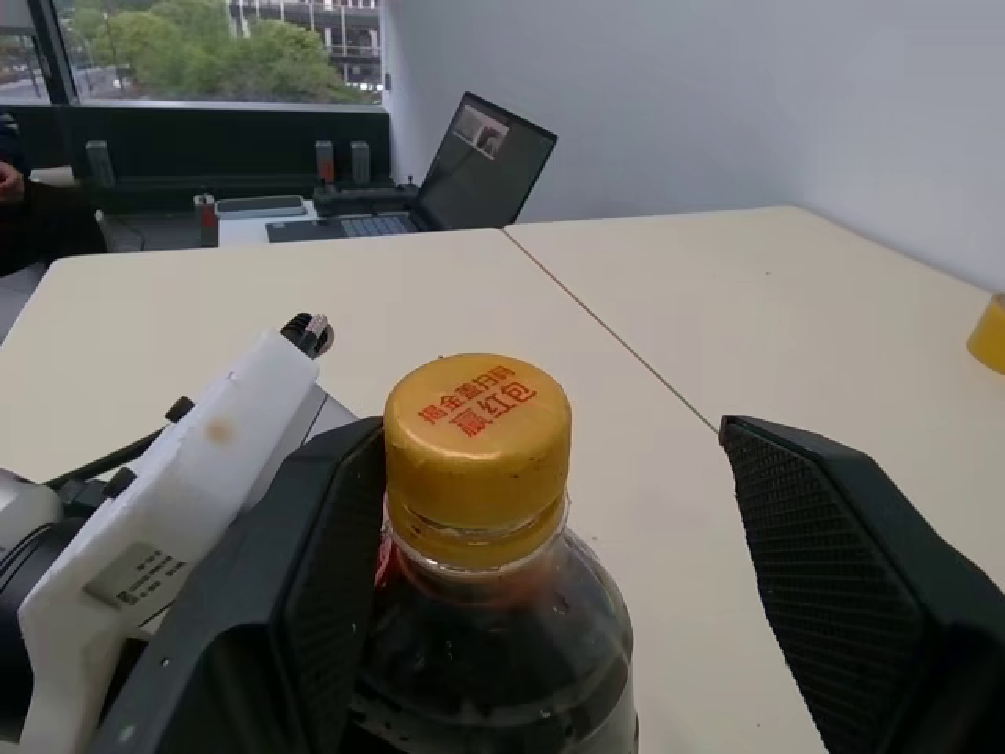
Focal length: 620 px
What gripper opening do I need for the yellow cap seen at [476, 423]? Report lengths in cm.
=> 2.6
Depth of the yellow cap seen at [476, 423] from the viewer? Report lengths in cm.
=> 8.7
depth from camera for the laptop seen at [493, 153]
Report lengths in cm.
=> 89.3
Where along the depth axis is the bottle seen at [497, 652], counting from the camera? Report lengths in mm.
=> 96
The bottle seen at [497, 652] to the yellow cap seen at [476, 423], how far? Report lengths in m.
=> 0.038
